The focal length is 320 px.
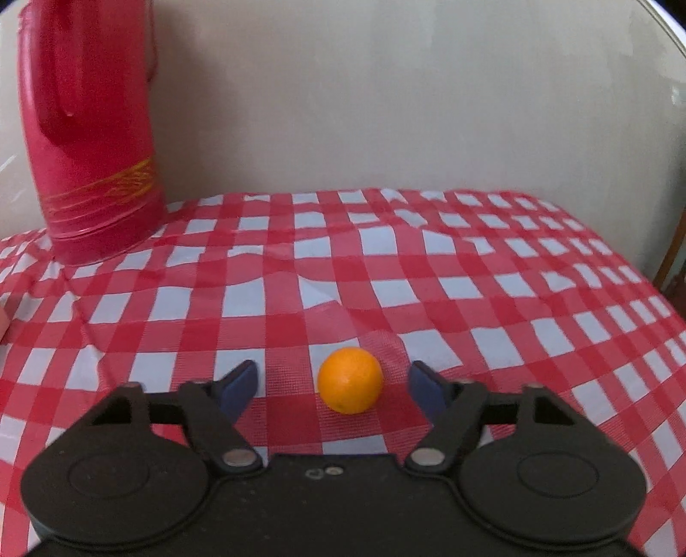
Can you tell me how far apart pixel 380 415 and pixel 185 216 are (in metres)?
0.293

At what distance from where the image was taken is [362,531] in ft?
0.127

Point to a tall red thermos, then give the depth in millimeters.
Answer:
(86, 137), 189 millimeters

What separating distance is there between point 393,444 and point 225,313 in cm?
13.7

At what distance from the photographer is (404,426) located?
147mm

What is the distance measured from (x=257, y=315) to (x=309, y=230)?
0.117m

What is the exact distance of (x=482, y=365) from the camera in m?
0.178

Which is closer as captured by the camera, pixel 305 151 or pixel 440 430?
pixel 440 430

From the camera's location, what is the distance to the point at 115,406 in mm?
70

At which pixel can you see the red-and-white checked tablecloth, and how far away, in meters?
[386, 274], 0.247 meters

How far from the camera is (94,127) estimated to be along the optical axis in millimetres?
191

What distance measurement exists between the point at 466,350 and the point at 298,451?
0.390 feet

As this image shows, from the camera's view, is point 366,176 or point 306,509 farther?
point 366,176

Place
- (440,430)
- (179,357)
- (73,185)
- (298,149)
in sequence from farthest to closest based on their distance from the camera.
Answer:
(298,149), (73,185), (179,357), (440,430)

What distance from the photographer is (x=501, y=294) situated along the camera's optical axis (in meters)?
0.235

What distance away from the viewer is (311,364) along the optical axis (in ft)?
0.588

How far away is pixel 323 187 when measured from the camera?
1.329 feet

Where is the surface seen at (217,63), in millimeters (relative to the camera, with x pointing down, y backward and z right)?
(-267, -286, -138)

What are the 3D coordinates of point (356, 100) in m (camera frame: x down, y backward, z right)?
(-0.233, -0.342, 0.026)

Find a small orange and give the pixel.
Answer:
(350, 379)
